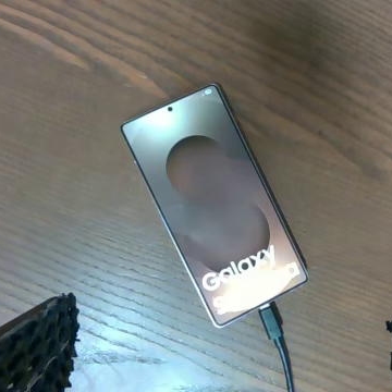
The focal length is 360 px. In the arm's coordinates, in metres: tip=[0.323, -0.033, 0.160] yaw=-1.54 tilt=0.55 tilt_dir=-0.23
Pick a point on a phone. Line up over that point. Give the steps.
Phone: pixel (213, 201)
Spot straight below the gripper: (205, 258)
Offset right in the image ~ 0.005 m
Offset up in the image ~ 0.041 m
Image right, in the arm's axes = (cos(yaw), sin(yaw)) = (cos(-1.54), sin(-1.54)) = (0.031, -1.000)
Image up, in the arm's axes = (-sin(yaw), cos(yaw)) = (1.000, 0.031)
Move = offset right * image right + offset up * image up = 0.005 * (0.031, -1.000) + 0.041 * (1.000, 0.031) = (0.041, -0.004) m
Goal = tip + move = (0.323, -0.033) + (0.041, -0.004) = (0.364, -0.037) m
Length of the move = sqrt(0.041**2 + (-0.004)**2) = 0.041 m
Lined up before the move (within 0.02 m)? 0.041 >= 0.02, so no
